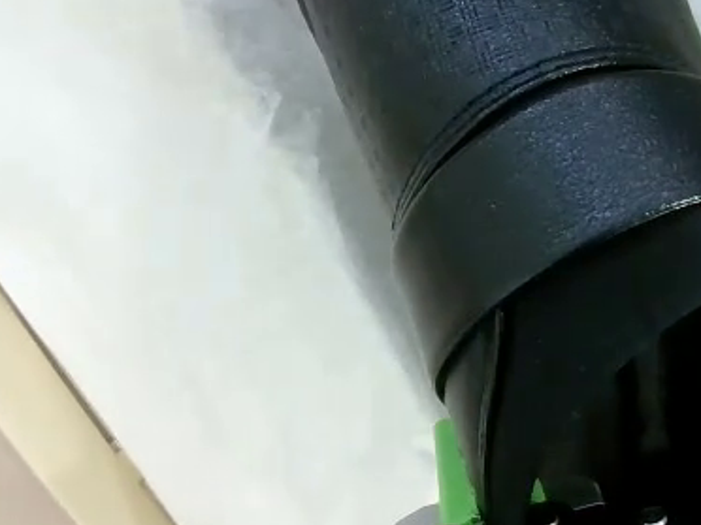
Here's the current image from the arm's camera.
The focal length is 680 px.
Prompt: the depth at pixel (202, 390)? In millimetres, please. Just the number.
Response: 270

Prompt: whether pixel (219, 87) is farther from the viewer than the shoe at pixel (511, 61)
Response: Yes

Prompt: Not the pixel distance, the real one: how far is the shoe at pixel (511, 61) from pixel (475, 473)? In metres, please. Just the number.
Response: 0.062

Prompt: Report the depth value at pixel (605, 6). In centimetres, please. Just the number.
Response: 9.5

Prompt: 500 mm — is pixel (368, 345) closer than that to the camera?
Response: Yes

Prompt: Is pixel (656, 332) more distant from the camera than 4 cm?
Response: Yes

